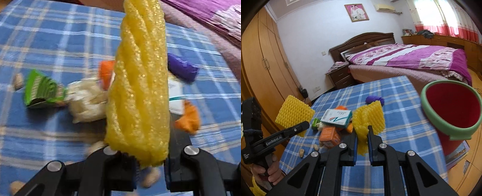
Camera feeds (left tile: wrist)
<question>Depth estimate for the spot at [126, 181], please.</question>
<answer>around 7.3 cm</answer>
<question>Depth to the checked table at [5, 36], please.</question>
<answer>around 29.1 cm</answer>
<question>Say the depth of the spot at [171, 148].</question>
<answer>around 8.5 cm</answer>
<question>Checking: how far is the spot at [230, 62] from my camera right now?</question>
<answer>around 70.2 cm</answer>
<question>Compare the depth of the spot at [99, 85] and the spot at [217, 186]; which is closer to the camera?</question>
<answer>the spot at [217, 186]</answer>
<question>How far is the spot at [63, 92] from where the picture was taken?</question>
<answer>around 24.7 cm</answer>
